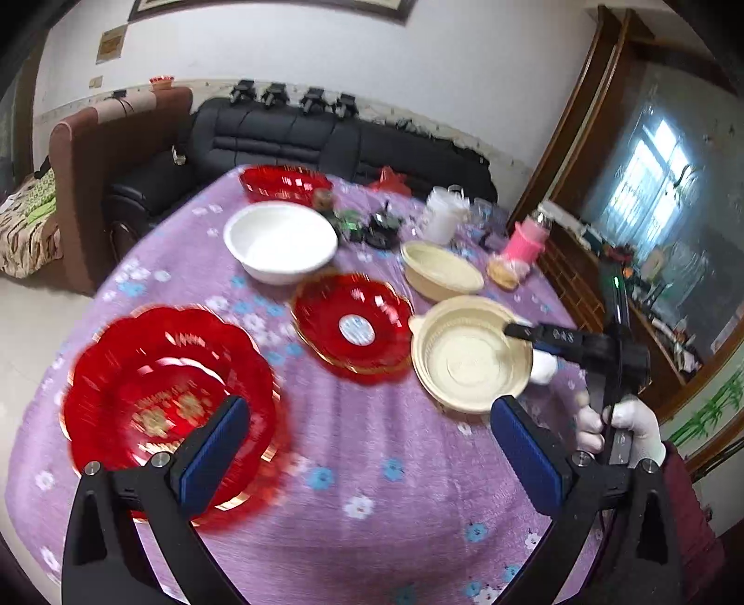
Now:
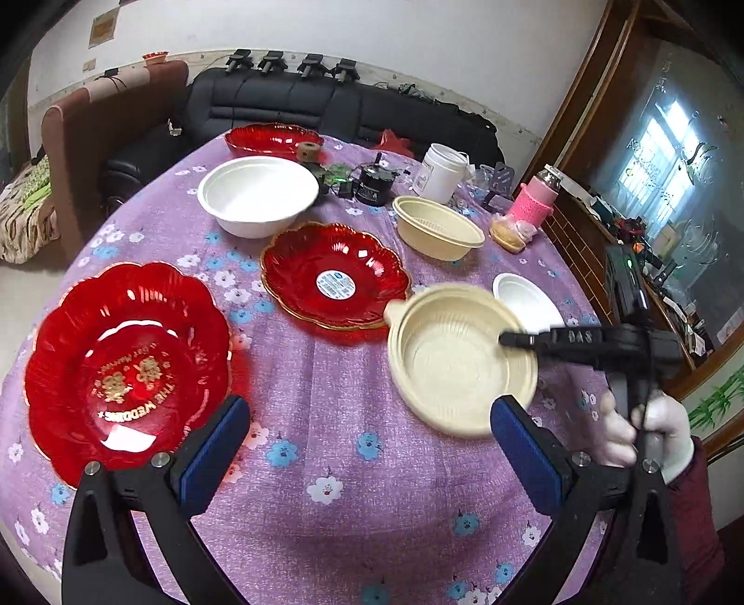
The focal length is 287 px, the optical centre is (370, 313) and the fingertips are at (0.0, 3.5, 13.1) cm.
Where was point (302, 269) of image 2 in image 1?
[326, 315]
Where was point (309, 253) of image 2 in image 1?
[331, 300]
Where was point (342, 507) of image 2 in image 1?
[373, 521]
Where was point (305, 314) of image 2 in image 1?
[332, 357]
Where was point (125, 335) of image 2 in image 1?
[164, 373]
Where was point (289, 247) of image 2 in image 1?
[313, 295]
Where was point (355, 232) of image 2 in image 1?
[369, 280]
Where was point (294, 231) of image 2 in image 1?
[317, 281]
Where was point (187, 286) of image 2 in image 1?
[226, 332]
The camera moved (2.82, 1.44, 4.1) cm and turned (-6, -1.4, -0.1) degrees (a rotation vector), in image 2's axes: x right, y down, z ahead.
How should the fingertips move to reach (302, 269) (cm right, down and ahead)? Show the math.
Same point in image 1: (326, 315)
Lens distortion: small
Without the rotation = (326, 315) rotated by (6, 1.4, 0.1) degrees = (333, 285)
Disparity in x = 333 - 302 = 31 px
Pixels from centre = 333 - 370 = -37 px
Depth = (focal length * move right - pixels from centre * move ahead) / disparity = (287 * 2.82 - (-37) * 4.1) / 31 = (809.34 - (-151.7)) / 31 = 961.04 / 31 = 31.0 cm
Right of the camera ≈ -7.6 cm
Down from the camera ≈ -4.9 cm
Offset = (right, down, depth) - fingertips = (-7.6, -4.9, 31.0) - (0.0, 3.5, 13.1) = (-7.6, -8.4, 17.9) cm
Between the fingers? no
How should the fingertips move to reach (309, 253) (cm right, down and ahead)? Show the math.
Same point in image 1: (331, 300)
Lens distortion: small
Without the rotation = (331, 300) rotated by (6, 1.4, 0.1) degrees = (338, 270)
Disparity in x = 338 - 309 = 29 px
Pixels from centre = 338 - 370 = -32 px
Depth = (focal length * move right - pixels from centre * move ahead) / disparity = (287 * 2.82 - (-32) * 4.1) / 29 = (809.34 - (-131.2)) / 29 = 940.54 / 29 = 32.4 cm
Right of the camera ≈ -7.2 cm
Down from the camera ≈ -7.0 cm
Offset = (right, down, depth) - fingertips = (-7.2, -7.0, 32.4) - (0.0, 3.5, 13.1) = (-7.2, -10.5, 19.3) cm
Between the fingers? no
